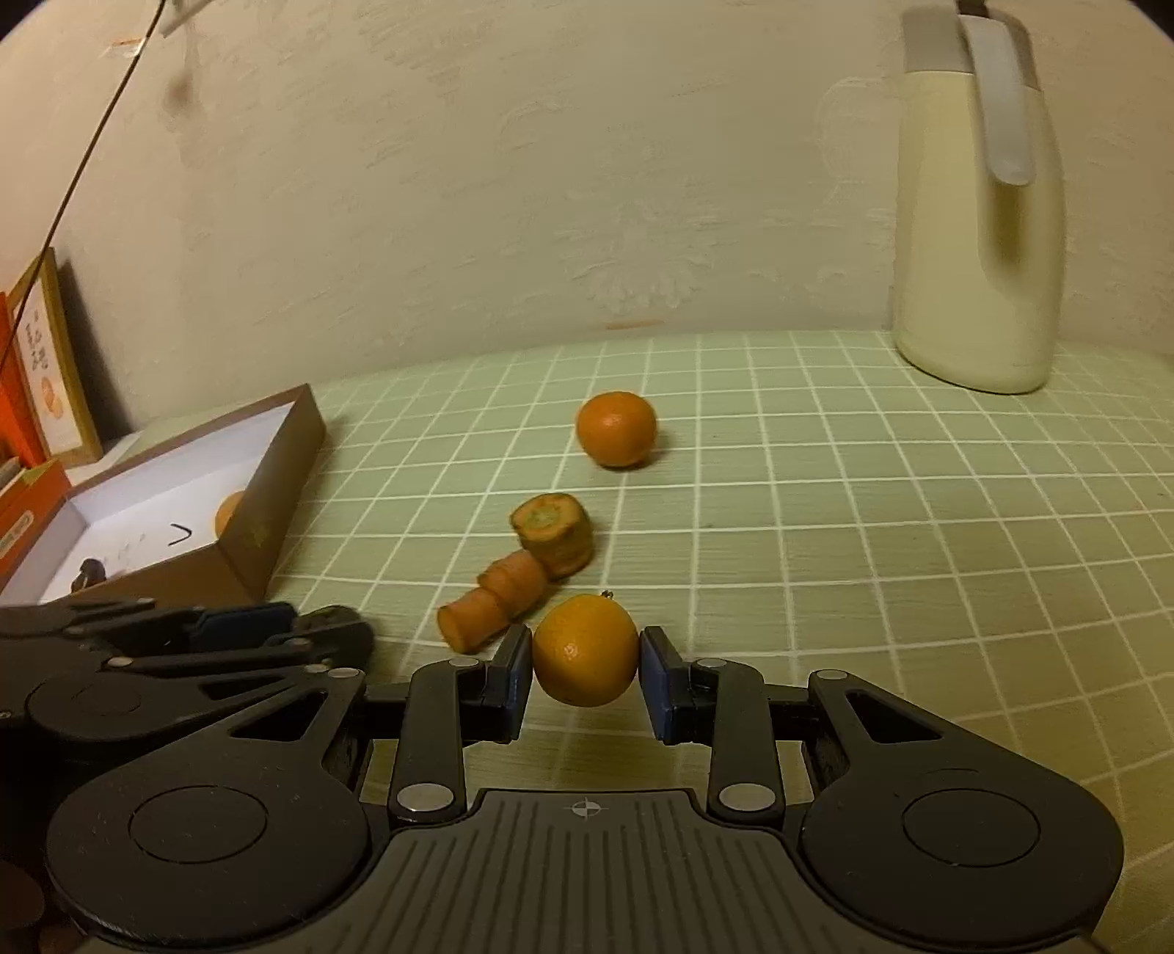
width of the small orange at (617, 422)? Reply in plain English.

Measured across, the small orange at (617, 422) comes to 4.2 centimetres.

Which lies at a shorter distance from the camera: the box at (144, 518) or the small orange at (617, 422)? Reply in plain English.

Comparing the box at (144, 518) and the small orange at (617, 422), the smaller distance from the camera belongs to the small orange.

